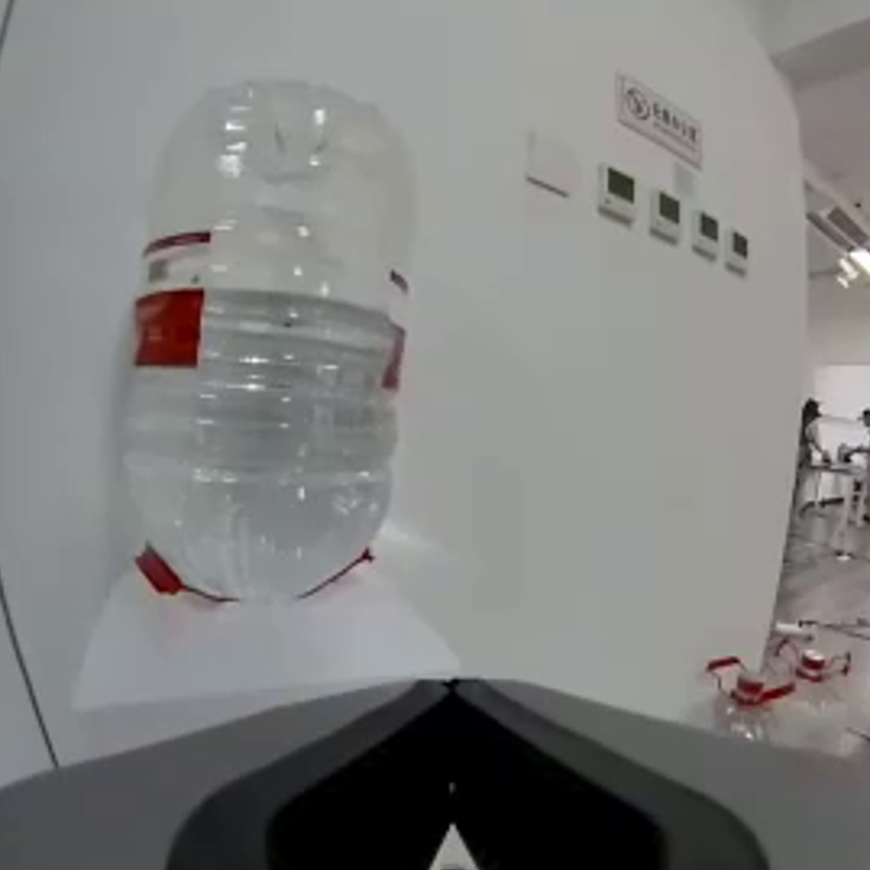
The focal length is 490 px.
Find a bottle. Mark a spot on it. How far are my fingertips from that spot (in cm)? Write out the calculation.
Where the fingertips would meet: at (480, 654), depth: about 11.0 cm
Bottle: at (263, 344), depth: about 34.5 cm
Ahead = object depth - fingertip depth = 34.5 - 11.0 = 23.5 cm
Right of the fingertips: about -14.4 cm
Down from the fingertips: about -11.8 cm
Distance = sqrt(ahead^2 + right^2 + down^2) = sqrt(23.5^2 + (-14.4)^2 + (-11.8)^2) = 30.0 cm
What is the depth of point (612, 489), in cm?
86.2
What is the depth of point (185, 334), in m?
0.328
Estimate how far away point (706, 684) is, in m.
1.021
